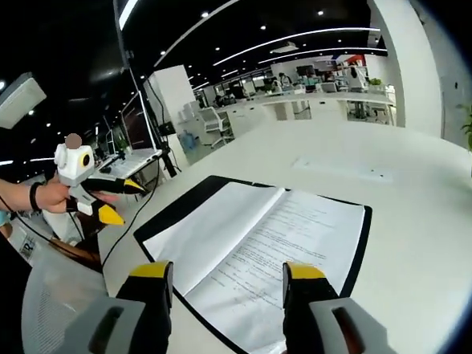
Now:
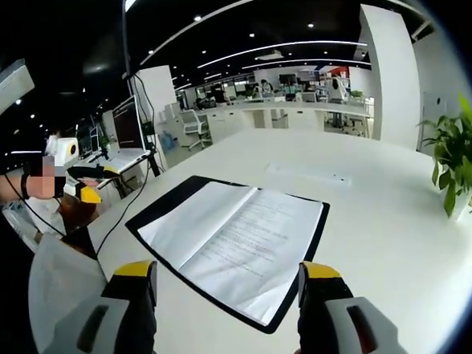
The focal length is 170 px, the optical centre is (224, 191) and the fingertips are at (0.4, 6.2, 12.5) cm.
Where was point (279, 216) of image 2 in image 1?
[313, 227]
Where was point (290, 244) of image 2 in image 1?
[329, 265]
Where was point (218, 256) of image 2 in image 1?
[234, 283]
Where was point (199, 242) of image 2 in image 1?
[211, 261]
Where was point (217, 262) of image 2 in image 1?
[232, 290]
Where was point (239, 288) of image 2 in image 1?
[259, 328]
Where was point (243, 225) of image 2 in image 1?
[267, 241]
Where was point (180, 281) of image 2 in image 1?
[186, 310]
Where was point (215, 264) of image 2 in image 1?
[229, 293]
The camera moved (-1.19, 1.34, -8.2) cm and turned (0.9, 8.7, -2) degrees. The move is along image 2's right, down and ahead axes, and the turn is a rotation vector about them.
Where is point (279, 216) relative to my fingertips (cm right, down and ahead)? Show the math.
Same point in image 1: (313, 227)
Lens distortion: too large to triangulate
Depth by eye ≈ 35.3 cm
Right of the camera ≈ 12.0 cm
Down from the camera ≈ 5.4 cm
Offset = (right, down, depth) - fingertips = (12.0, 5.4, 35.3) - (0.4, 6.2, 12.5) = (11.6, -0.8, 22.8) cm
Would closing now pinch that exact spot? no
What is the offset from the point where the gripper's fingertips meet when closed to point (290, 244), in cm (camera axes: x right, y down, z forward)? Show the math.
Same point in image 1: (329, 265)
Lens distortion: too large to triangulate
Depth by eye ≈ 28.5 cm
Right of the camera ≈ 12.3 cm
Down from the camera ≈ 9.8 cm
Offset = (right, down, depth) - fingertips = (12.3, 9.8, 28.5) - (0.4, 6.2, 12.5) = (11.9, 3.6, 16.0) cm
Would closing now pinch that exact spot? no
